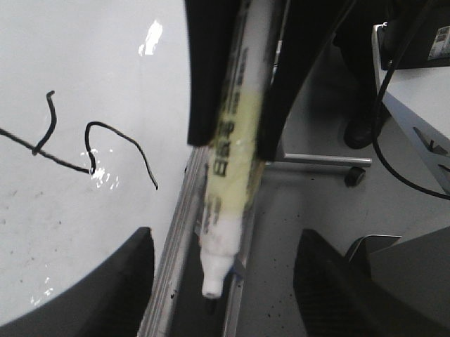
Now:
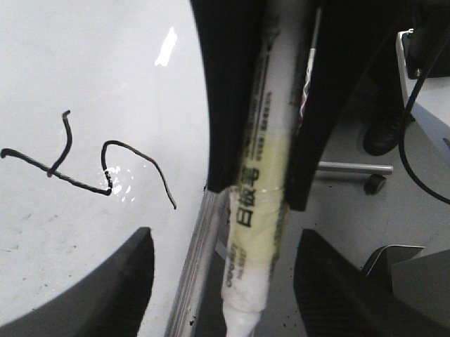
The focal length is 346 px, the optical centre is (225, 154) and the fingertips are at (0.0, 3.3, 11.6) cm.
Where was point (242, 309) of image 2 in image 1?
[217, 253]
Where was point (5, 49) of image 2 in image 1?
out of view
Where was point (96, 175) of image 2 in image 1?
[80, 155]
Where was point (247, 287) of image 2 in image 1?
[221, 232]
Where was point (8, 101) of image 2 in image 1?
out of view
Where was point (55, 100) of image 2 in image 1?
[39, 80]
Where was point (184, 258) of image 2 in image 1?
[166, 236]
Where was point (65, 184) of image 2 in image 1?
[49, 162]
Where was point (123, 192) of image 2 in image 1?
[106, 172]
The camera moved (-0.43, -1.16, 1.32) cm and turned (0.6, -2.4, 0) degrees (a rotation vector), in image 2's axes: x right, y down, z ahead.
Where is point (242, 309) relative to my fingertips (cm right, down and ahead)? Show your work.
Match in image 1: (217, 253)
Lens distortion: small
Without the rotation = (217, 253) rotated by (-0.6, 2.4, 0) degrees = (231, 257)
Parallax in y = 257 - 309 = -52 px
Pixels from centre = 257 - 154 = 103 px
Depth = (focal length * move down - pixels from centre * move ahead) / parallax = (346 * (-1.16) - 103 * 1.32) / (-52) = (-401.36 - 135.96) / (-52) = -537.32 / (-52) = 10.3 cm
Right of the camera = (x - centre x) * depth / focal length = (242 - 225) * 10.3 / 346 = 0.5 cm
Down from the camera = (y - centre y) * depth / focal length = (309 - 154) * 10.3 / 346 = 4.6 cm
Offset = (right, down, depth) - fingertips = (0.5, 4.6, 10.3) - (0.0, 3.3, 11.6) = (0.5, 1.3, -1.3) cm
Between the fingers? yes
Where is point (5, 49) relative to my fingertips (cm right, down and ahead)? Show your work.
Match in image 1: out of view, so can't triangulate
Depth by eye: about 24.2 cm
Right of the camera: about -15.2 cm
Down from the camera: about -7.3 cm
Offset = (right, down, depth) - fingertips = (-15.2, -7.3, 24.2) - (0.0, 3.3, 11.6) = (-15.2, -10.6, 12.6) cm
Between the fingers? no
